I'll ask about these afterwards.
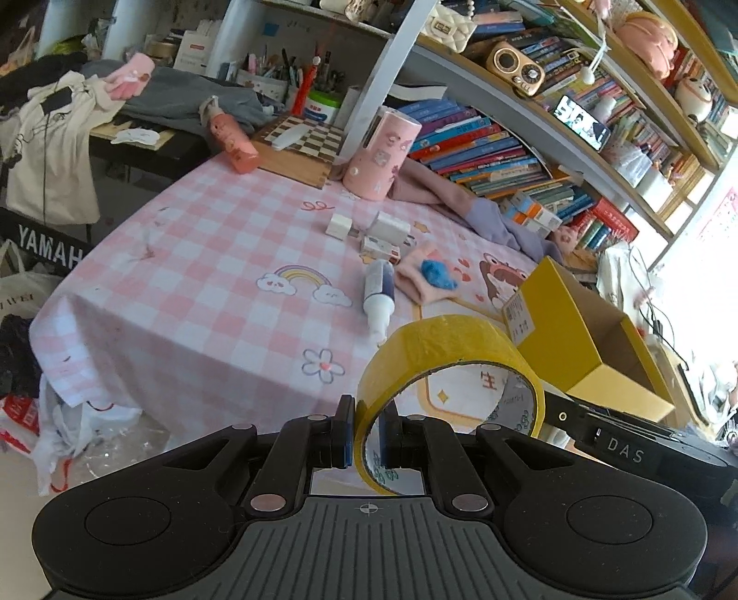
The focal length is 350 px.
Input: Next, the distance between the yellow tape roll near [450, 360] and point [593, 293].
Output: 502 millimetres
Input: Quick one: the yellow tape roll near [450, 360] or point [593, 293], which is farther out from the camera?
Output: point [593, 293]
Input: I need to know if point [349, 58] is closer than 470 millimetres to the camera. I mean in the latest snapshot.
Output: no
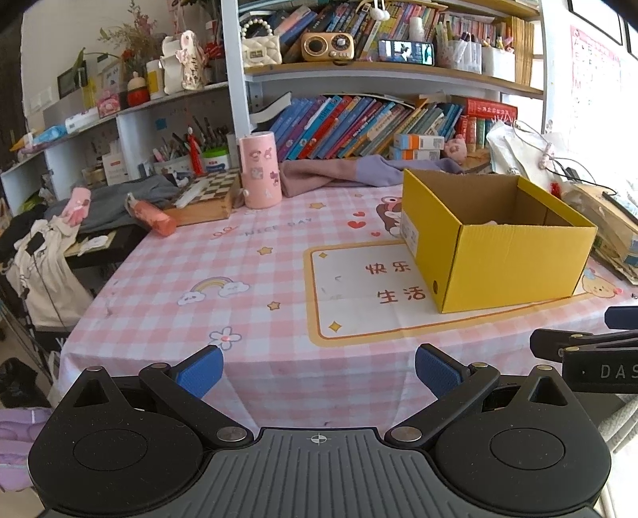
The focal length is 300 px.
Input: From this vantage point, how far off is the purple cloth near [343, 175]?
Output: 699 millimetres
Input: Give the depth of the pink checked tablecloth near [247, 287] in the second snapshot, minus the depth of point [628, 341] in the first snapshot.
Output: -82 millimetres
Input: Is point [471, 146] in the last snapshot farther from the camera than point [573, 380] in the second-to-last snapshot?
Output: yes
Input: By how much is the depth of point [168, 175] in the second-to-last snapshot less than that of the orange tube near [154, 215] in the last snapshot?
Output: 105 millimetres
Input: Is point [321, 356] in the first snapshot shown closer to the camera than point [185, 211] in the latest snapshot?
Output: yes
